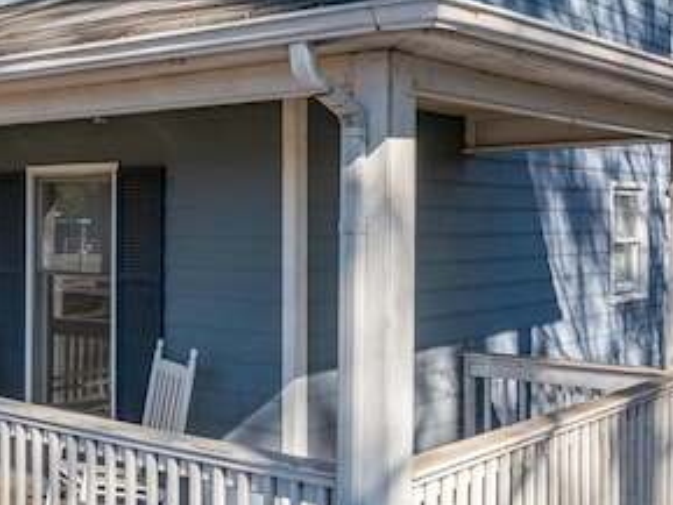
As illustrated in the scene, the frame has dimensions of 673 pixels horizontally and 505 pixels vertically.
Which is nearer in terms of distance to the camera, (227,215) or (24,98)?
(24,98)

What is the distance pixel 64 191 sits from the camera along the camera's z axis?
6.88 m

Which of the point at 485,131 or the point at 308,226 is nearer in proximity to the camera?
the point at 308,226

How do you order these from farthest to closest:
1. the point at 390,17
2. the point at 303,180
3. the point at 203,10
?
1. the point at 303,180
2. the point at 203,10
3. the point at 390,17

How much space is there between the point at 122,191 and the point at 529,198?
3.21 metres

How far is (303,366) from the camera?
5.58 m

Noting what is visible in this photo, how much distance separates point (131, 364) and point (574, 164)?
4275mm

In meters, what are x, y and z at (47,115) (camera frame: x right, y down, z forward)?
(-1.30, -0.62, 4.43)

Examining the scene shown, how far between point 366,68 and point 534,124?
11.1 ft

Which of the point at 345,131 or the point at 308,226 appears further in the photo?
the point at 308,226

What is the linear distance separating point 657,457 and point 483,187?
2.17m

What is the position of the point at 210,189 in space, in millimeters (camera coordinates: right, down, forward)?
(-746, -373, 5971)

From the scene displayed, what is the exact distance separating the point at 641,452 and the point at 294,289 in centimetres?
199

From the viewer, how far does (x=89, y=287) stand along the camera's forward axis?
673 cm

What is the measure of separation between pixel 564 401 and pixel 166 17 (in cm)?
361

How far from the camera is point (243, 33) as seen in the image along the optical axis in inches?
136

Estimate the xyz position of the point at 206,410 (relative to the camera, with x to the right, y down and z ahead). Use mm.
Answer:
(-775, 936, 5999)

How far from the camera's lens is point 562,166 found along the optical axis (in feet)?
27.9

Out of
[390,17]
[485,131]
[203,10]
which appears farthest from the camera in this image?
[485,131]

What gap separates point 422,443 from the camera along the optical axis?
6.55m

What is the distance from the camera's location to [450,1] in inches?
126

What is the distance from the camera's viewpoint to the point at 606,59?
164 inches

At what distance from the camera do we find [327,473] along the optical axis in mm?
3704
